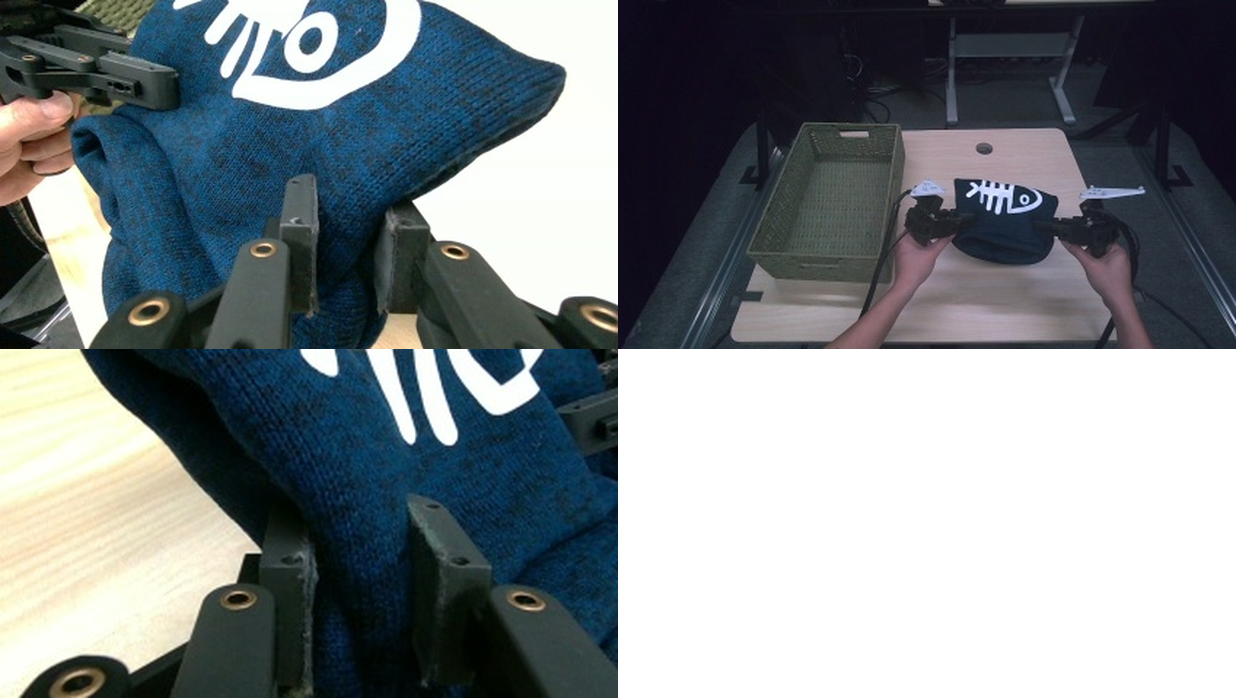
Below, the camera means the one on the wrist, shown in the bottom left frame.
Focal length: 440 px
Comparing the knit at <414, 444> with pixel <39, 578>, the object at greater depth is pixel <39, 578>.
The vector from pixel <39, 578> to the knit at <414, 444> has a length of 18 centimeters.
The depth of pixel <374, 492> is 9 centimeters.
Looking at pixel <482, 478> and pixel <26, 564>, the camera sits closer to pixel <482, 478>.
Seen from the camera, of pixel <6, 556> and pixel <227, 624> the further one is pixel <6, 556>.
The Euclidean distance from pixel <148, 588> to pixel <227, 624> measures 16 centimeters.
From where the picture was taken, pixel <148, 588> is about 21 centimeters away.
